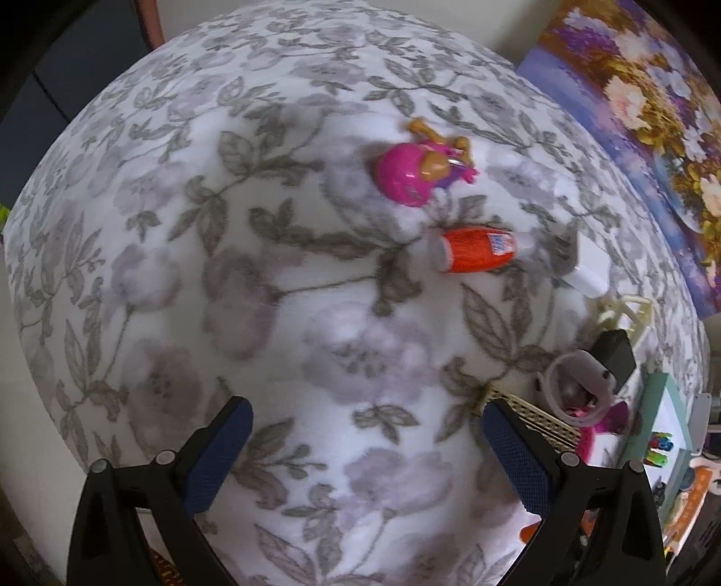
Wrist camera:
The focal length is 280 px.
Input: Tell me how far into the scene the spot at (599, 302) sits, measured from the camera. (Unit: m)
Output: ~0.179 m
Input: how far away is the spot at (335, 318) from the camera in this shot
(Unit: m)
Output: ~0.149 m
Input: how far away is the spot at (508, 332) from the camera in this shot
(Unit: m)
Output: ~0.162 m
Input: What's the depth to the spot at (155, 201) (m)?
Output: ~0.144 m
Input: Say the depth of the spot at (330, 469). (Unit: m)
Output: ~0.135 m
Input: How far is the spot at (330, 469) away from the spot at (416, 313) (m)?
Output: ~0.101 m
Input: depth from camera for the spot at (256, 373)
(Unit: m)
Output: ~0.138 m
